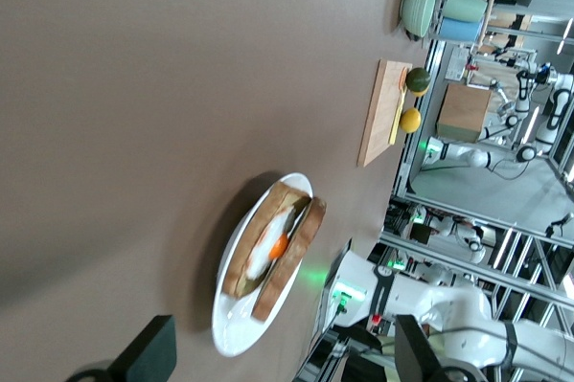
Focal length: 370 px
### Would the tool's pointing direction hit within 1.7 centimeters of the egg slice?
no

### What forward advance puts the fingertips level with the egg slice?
about 22.6 centimeters

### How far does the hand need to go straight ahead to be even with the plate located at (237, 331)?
about 24.8 centimeters

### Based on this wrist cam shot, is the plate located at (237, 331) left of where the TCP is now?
yes

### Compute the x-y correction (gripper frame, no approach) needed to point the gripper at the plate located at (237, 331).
7.3 centimeters left, then 13.1 centimeters down

